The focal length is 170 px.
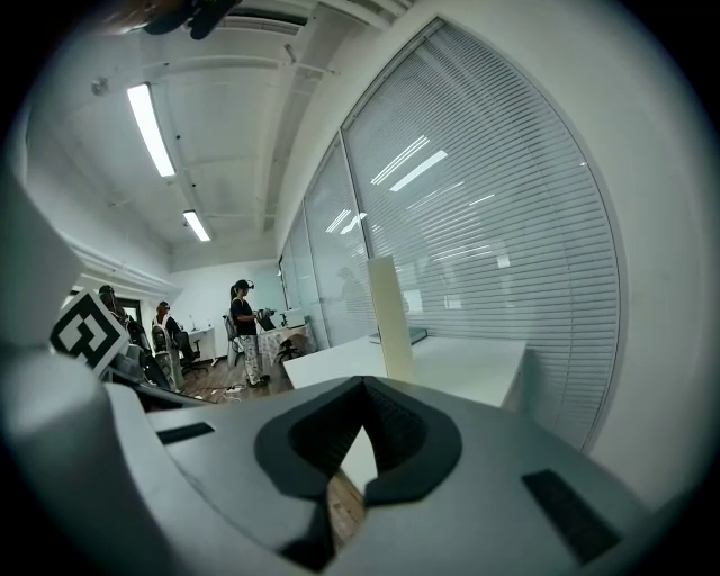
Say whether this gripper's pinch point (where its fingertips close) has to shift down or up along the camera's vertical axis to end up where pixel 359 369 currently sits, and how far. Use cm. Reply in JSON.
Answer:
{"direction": "down", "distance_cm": 22.7}

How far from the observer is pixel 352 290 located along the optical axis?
132.3 centimetres

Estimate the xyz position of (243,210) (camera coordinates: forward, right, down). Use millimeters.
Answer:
(3466, -2917, -1967)

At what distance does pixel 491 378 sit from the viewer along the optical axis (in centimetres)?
32.3

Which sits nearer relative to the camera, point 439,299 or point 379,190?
point 439,299

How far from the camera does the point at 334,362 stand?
2.208 ft

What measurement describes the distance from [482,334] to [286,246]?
11.688 feet

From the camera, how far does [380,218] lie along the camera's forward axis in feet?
3.114

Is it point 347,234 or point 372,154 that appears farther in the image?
point 347,234

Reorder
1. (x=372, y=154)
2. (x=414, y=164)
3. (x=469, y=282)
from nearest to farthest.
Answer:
(x=469, y=282) < (x=414, y=164) < (x=372, y=154)

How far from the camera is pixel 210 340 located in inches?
130.80

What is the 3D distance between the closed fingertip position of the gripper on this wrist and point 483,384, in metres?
0.391

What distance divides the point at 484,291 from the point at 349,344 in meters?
0.691

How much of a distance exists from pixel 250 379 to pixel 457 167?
3.014 m

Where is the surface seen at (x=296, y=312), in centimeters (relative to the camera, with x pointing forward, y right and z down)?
(240.6, -96.9, 31.9)

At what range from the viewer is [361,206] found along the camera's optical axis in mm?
1081

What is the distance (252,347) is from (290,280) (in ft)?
5.518

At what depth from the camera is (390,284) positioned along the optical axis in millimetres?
338

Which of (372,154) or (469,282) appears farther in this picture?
(372,154)

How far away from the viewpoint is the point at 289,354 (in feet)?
9.343

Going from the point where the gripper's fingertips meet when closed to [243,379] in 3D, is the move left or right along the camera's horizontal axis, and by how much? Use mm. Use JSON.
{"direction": "left", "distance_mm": 1961}

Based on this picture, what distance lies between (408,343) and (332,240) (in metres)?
1.361

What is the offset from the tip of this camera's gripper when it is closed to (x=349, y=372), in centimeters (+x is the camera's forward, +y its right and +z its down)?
(44.7, -3.7, 23.2)

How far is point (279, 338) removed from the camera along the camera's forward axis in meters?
2.092

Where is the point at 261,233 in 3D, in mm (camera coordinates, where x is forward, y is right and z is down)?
(4307, -2866, -1636)

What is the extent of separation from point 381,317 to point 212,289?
5.028 meters

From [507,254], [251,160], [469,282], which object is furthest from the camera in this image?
[251,160]
